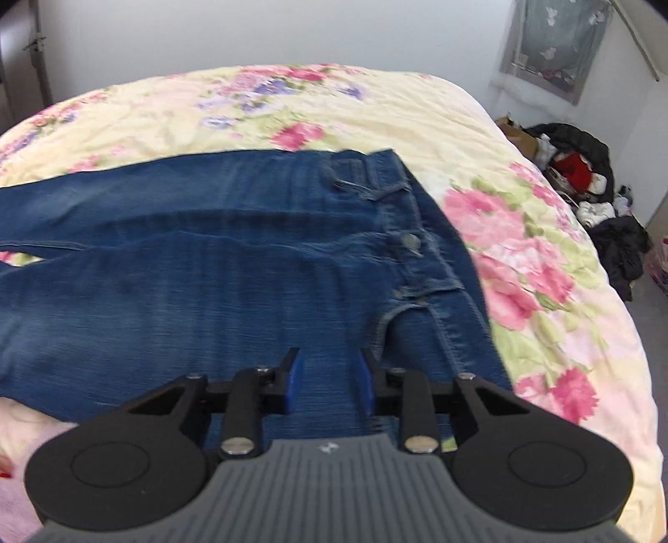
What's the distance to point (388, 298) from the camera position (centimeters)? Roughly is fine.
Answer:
About 26 cm
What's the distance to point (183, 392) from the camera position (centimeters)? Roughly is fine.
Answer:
About 8 cm
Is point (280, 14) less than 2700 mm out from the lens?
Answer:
Yep
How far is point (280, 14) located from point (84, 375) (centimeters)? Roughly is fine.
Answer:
About 198 cm
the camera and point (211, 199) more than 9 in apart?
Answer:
Yep
